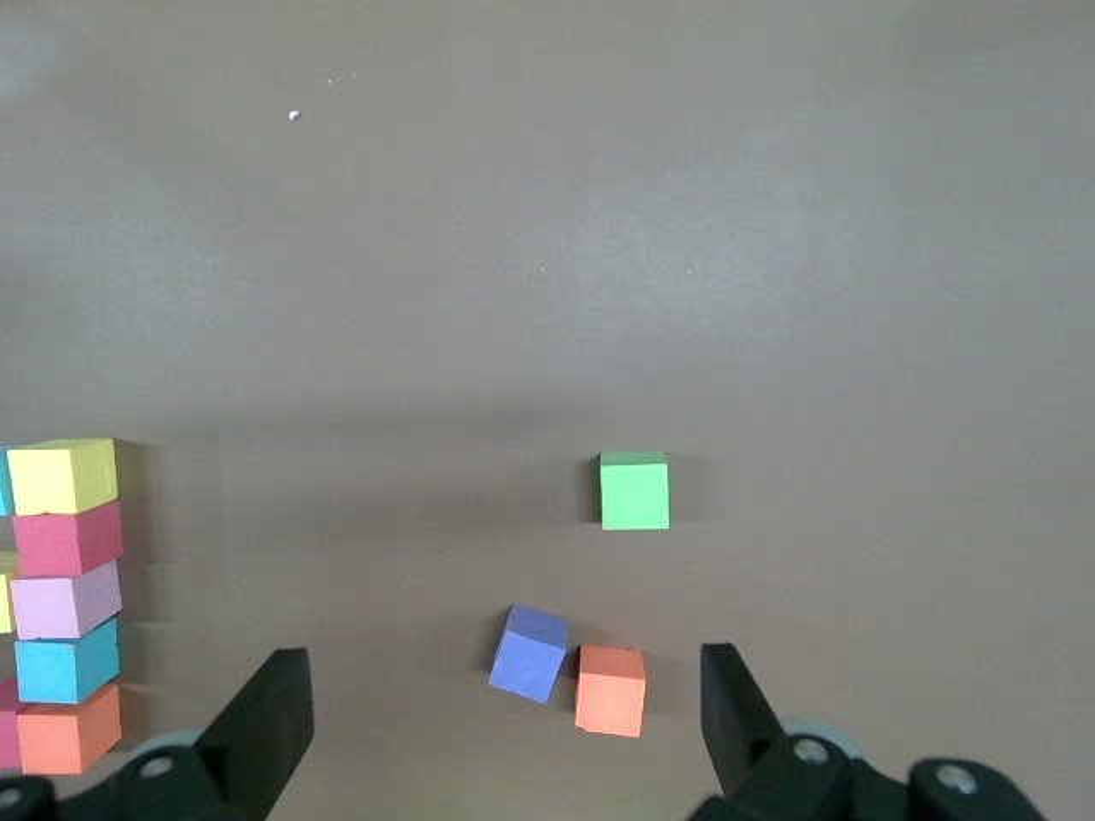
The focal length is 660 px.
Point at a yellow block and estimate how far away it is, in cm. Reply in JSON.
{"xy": [62, 474], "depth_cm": 59.7}
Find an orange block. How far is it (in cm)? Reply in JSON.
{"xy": [609, 671], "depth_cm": 62.9}
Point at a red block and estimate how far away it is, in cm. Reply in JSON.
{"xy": [59, 546], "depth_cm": 60.8}
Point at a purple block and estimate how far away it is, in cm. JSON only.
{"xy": [55, 608], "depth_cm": 61.8}
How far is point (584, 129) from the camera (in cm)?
60.5
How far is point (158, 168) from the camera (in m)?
0.624
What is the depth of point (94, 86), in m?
0.616
